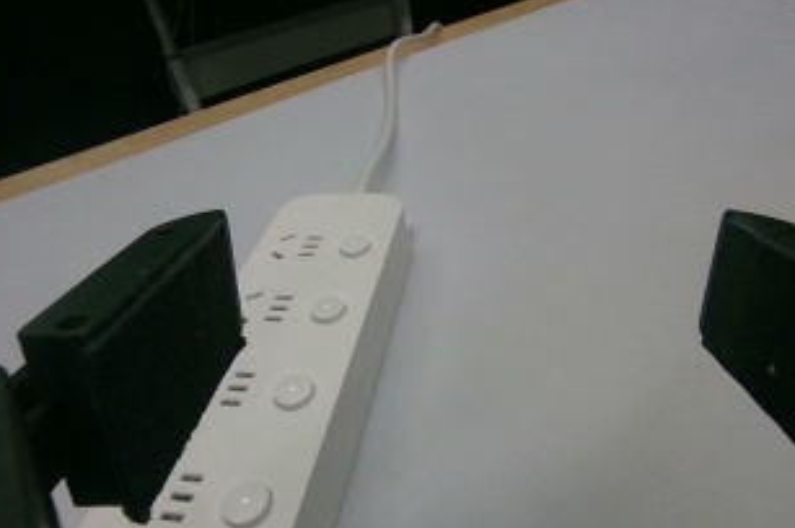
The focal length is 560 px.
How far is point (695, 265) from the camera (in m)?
0.273
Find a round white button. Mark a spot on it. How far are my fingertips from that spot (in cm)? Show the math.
Where the fingertips would meet: pixel (482, 274), depth ≈ 11.2 cm
Round white button: pixel (247, 503), depth ≈ 17.0 cm
Forward = object depth - fingertip depth = 17.0 - 11.2 = 5.8 cm
Right of the fingertips ≈ -6.6 cm
Down from the fingertips ≈ 7.1 cm
Total distance = sqrt(forward^2 + right^2 + down^2) = sqrt(5.8^2 + (-6.6)^2 + 7.1^2) = 11.3 cm
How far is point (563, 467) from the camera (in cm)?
20.0
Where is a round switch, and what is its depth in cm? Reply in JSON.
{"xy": [330, 309], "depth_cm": 23.5}
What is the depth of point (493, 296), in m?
0.274
